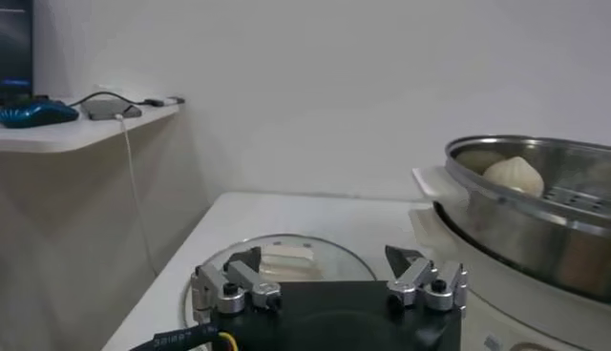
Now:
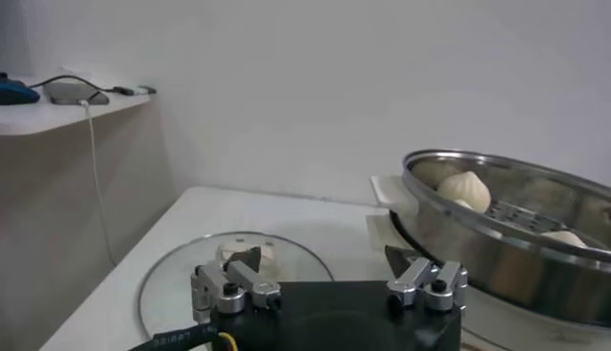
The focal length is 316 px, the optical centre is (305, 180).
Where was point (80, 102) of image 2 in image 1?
[115, 116]
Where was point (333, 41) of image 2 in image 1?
[358, 33]
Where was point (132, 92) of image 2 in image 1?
[162, 104]
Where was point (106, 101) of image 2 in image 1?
[139, 114]
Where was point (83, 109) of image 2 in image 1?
[118, 122]
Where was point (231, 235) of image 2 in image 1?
[268, 238]
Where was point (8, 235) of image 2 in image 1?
[59, 248]
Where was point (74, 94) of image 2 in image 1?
[110, 109]
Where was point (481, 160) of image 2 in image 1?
[531, 144]
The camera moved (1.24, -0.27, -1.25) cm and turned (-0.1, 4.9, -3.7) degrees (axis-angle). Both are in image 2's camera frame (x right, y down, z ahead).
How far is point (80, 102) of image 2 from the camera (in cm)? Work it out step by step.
Same point in image 1: (115, 116)
Lens distortion: small
With the camera's turn undone = (115, 116) rotated by (0.1, -4.9, 3.7) degrees = (81, 98)
Disparity in y = 98 − 102 = -4 px, too small to triangulate
Depth ≈ 51.1 cm
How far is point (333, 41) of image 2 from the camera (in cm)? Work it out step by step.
Same point in image 1: (358, 33)
Lens distortion: small
With the camera's turn undone = (358, 33) rotated by (0.1, -4.9, 3.7) degrees = (340, 37)
Disparity in x = 340 − 333 = 7 px, too small to triangulate
Depth ≈ 66.1 cm
